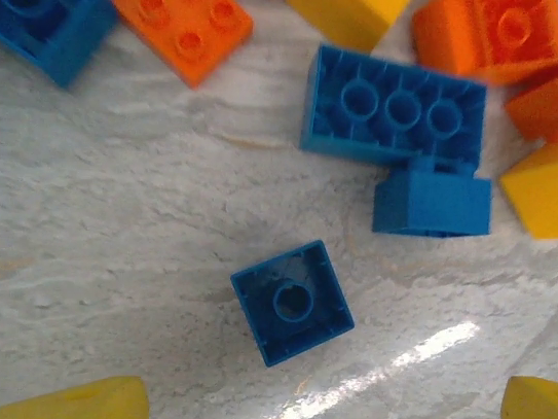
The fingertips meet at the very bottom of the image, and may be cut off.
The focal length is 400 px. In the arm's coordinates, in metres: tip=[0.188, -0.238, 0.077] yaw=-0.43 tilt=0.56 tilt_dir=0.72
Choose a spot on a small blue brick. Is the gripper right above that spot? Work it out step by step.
Small blue brick: pixel (419, 201)
Where the gripper would land: (295, 364)
Error right in the image ≈ 0.040 m
Error up in the image ≈ 0.052 m
Image right, in the arm's axes = (cos(yaw), sin(yaw)) = (cos(-0.43), sin(-0.43)) = (0.909, -0.417)
Image up, in the arm's axes = (-sin(yaw), cos(yaw)) = (0.417, 0.909)
Move = error right · image right + error up · image up = 0.040 · (0.909, -0.417) + 0.052 · (0.417, 0.909) = (0.058, 0.031) m
Target = tip + move = (0.188, -0.238) + (0.058, 0.031) = (0.246, -0.207) m
Distance to move = √(0.058² + 0.031²) = 0.066 m
Lined up (within 0.02 m)? 0.066 ≥ 0.02, so no
